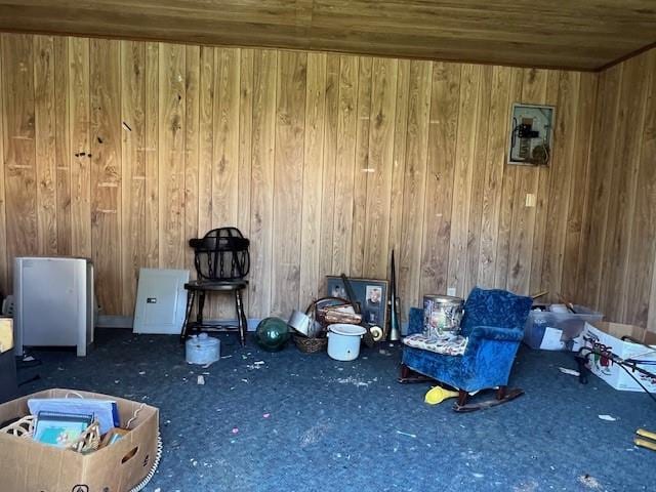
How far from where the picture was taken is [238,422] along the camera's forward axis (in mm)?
2357

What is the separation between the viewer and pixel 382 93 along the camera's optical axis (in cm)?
393

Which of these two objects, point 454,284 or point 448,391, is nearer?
point 448,391

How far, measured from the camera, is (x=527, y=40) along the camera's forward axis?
3416 mm

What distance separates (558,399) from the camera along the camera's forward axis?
2.82m

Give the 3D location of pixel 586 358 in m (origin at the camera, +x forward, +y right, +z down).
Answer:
(3.26, 1.85, 0.80)

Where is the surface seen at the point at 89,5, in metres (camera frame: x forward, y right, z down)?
(3.04, -1.59, -1.61)

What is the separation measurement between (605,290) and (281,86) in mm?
3244

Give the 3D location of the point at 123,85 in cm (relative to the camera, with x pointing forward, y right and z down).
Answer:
(376, -169, -132)

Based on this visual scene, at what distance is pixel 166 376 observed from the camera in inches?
116

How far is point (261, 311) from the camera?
159 inches

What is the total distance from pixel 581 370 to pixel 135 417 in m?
2.81

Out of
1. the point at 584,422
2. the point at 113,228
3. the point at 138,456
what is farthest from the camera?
the point at 113,228

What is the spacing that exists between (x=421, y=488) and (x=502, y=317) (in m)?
1.33

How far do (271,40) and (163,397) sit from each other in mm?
2747

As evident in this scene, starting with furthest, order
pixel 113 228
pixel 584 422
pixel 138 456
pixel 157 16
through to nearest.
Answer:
1. pixel 113 228
2. pixel 157 16
3. pixel 584 422
4. pixel 138 456

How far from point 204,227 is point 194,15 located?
1631mm

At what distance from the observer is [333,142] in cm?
393

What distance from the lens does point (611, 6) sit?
9.14ft

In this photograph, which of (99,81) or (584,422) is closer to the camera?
(584,422)

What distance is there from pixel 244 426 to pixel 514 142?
330 cm

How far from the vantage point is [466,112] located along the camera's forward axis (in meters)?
4.02

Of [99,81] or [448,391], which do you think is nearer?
[448,391]
